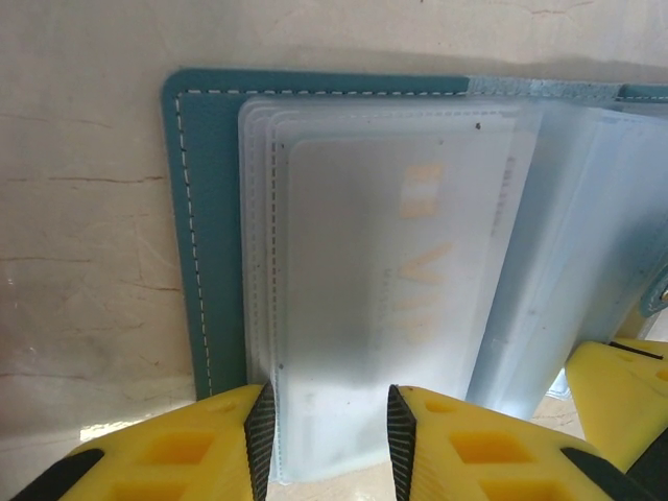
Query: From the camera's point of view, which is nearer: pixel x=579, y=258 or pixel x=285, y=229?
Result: pixel x=285, y=229
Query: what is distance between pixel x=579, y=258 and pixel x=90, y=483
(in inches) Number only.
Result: 4.7
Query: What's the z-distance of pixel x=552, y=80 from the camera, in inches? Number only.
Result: 3.7
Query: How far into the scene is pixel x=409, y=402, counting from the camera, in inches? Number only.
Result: 3.1
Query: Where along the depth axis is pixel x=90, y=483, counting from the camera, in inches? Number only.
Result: 2.1
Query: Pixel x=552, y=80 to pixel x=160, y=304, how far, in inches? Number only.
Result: 3.9
